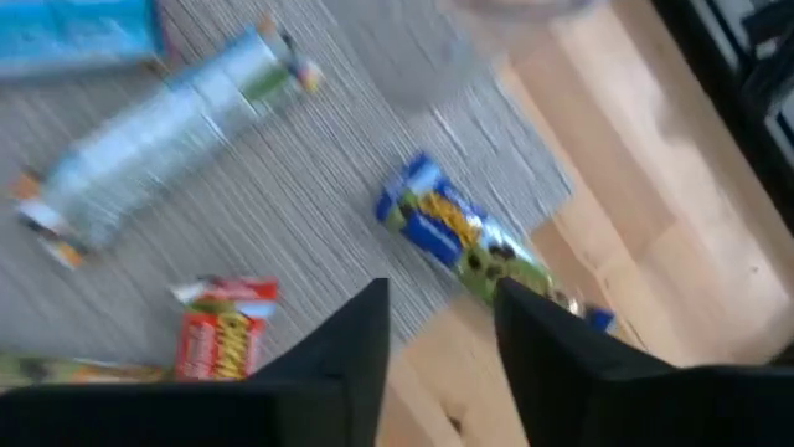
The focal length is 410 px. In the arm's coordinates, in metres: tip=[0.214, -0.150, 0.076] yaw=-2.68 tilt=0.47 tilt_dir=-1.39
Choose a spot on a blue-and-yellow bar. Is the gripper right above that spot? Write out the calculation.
Blue-and-yellow bar: at (463, 242)
Where the gripper would land: (394, 277)
Gap right in the picture: about 0.031 m
Gap up in the picture: about 0.017 m
Picture right, in the arm's axes = (cos(yaw), sin(yaw)) = (cos(-2.68), sin(-2.68)) = (-0.895, -0.445)
Picture up, in the arm's axes = (-sin(yaw), cos(yaw)) = (0.445, -0.895)
Move = gap right * picture right + gap up * picture up = 0.031 * (-0.895, -0.445) + 0.017 * (0.445, -0.895) = (-0.020, -0.029) m
New position = tip + move = (0.214, -0.150) + (-0.020, -0.029) = (0.194, -0.179) m
Length of the move = sqrt((-0.020)^2 + (-0.029)^2) = 0.035 m
Lined up (within 0.02 m)? 0.035 >= 0.02, so no
